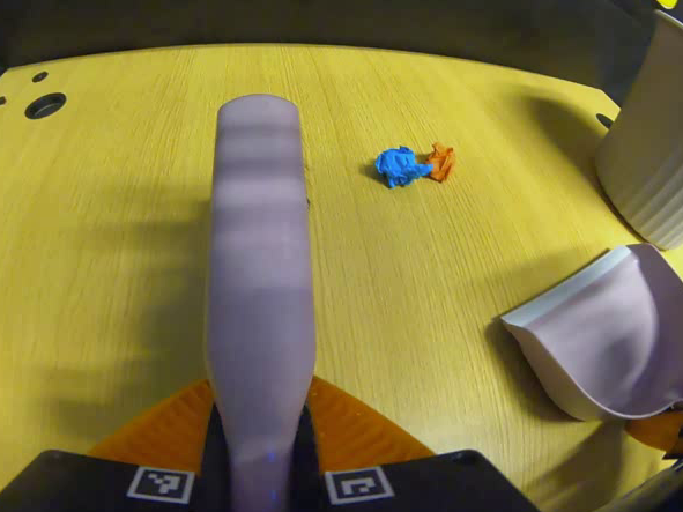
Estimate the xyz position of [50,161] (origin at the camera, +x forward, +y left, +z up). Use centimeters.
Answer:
(25.1, 26.4, 9.3)

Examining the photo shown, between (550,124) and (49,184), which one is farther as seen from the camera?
(550,124)

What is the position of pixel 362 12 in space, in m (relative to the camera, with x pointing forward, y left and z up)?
(0.358, -0.043, 0.329)

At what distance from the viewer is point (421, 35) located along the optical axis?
0.409 meters

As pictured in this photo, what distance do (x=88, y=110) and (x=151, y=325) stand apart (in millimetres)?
287

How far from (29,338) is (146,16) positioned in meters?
0.404

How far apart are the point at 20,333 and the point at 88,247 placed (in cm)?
8.9

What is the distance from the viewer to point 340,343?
226mm

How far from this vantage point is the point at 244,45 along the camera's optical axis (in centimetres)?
41.4

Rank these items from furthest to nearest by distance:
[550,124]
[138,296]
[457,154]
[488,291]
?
[550,124]
[457,154]
[488,291]
[138,296]

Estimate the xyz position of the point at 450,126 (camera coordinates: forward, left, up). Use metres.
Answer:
(0.379, -0.128, 0.157)

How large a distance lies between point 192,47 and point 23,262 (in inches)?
15.40

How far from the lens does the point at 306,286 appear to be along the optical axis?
12.1cm

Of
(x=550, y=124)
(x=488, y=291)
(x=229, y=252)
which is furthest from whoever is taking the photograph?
(x=550, y=124)

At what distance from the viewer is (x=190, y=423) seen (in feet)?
0.331

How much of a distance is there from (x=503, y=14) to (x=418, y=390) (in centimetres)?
50.7

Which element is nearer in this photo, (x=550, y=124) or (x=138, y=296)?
(x=138, y=296)

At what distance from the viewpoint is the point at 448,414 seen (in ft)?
0.695

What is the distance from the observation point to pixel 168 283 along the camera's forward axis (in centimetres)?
22.1

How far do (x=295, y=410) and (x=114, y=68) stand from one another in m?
0.484

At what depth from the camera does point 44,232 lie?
0.214 meters

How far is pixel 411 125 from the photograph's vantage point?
36.7 cm
